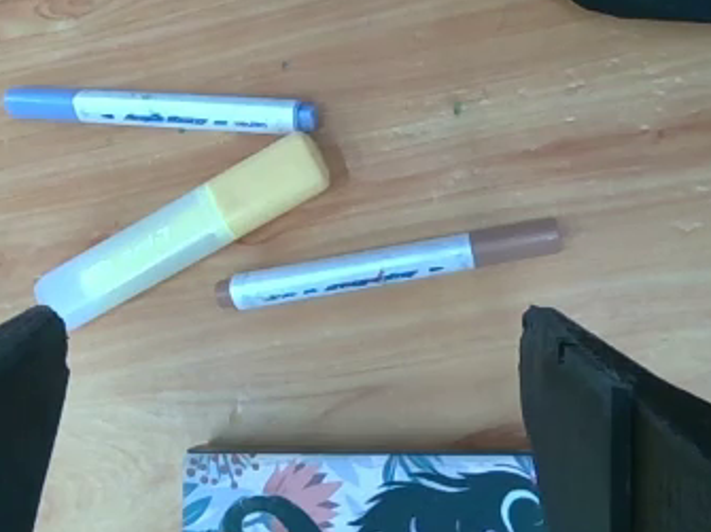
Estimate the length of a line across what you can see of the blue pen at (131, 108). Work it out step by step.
Actual size: about 12.4 cm
Opposite edges: (2, 102), (316, 118)
Size in pixels = sqrt((316 - 2)^2 + (118 - 102)^2) = 314 px
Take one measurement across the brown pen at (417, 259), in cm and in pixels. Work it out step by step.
Actual size: about 11.7 cm
Opposite edges: (230, 294), (560, 233)
Size in pixels = sqrt((560 - 230)^2 + (294 - 233)^2) = 336 px
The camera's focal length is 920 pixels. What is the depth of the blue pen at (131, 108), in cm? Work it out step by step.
Distance from the camera = focal length * actual size / size in pixels = 920 * 12.4 / 314 = 36.3 cm
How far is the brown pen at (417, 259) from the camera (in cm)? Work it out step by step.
Distance from the camera = focal length * actual size / size in pixels = 920 * 11.7 / 336 = 32.0 cm
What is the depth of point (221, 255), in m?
0.34
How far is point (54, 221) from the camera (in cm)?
35.3
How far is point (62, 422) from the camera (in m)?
0.34
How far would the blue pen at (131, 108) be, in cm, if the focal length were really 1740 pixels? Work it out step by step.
Distance from the camera = focal length * actual size / size in pixels = 1740 * 12.4 / 314 = 68.7 cm
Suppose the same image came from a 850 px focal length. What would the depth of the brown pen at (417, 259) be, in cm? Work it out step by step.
Distance from the camera = focal length * actual size / size in pixels = 850 * 11.7 / 336 = 29.6 cm
